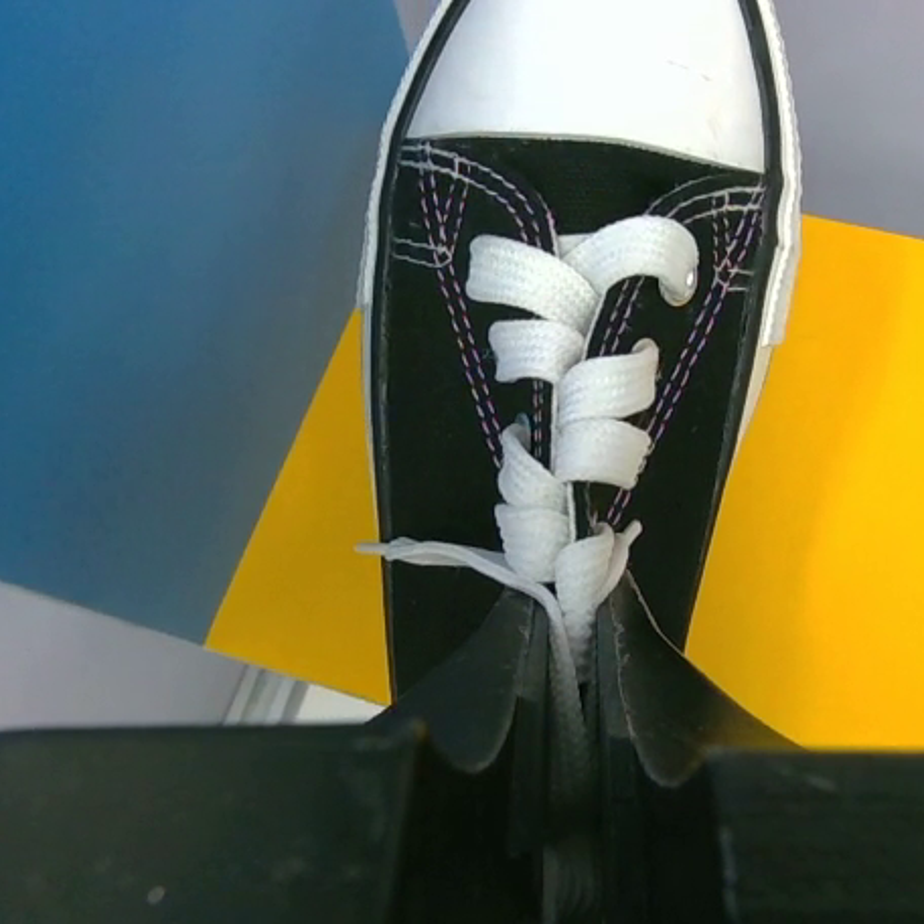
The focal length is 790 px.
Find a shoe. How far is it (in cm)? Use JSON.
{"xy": [580, 262], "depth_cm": 13.0}
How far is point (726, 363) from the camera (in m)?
0.140
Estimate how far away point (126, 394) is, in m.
0.178
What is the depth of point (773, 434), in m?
0.246
